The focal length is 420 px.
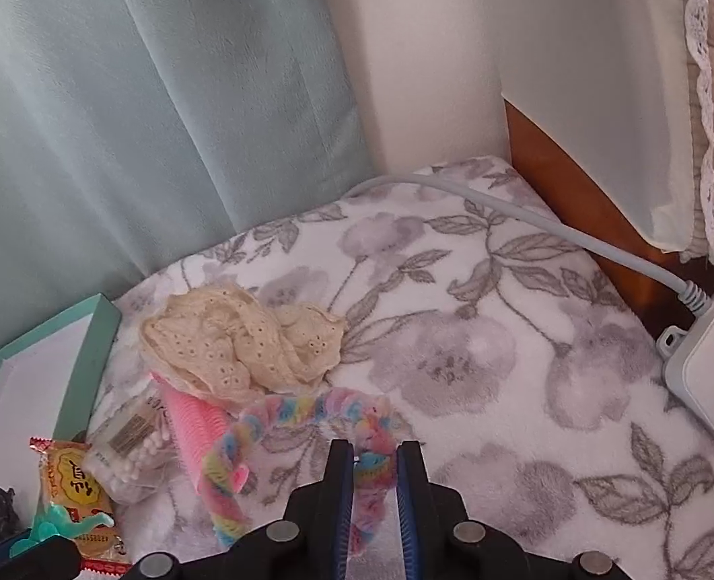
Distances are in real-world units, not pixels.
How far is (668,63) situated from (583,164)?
3.66 inches

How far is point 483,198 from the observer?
253 mm

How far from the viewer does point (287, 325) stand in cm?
23.2

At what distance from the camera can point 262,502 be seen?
0.587 ft

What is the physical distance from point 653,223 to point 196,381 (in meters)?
0.221

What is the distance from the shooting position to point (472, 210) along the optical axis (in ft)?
0.916

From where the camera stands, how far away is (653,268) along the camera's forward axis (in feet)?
0.533

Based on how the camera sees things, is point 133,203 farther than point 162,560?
Yes

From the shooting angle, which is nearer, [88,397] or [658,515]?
[658,515]

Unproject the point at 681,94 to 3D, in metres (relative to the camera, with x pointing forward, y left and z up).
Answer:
(0.116, -0.130, 0.086)

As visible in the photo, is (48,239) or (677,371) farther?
(48,239)

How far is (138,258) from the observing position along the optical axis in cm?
34.1

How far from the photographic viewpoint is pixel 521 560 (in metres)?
0.059

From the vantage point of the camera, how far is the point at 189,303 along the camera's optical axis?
0.707 ft

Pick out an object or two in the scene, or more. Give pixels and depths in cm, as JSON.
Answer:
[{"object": "tray", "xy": [87, 340], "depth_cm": 28.8}, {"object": "blanket", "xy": [497, 354], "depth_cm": 19.6}]

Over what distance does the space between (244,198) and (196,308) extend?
5.67 inches

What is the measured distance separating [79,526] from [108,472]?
0.136 ft

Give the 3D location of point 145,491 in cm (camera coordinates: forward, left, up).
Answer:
(19.0, 12.1, -10.9)
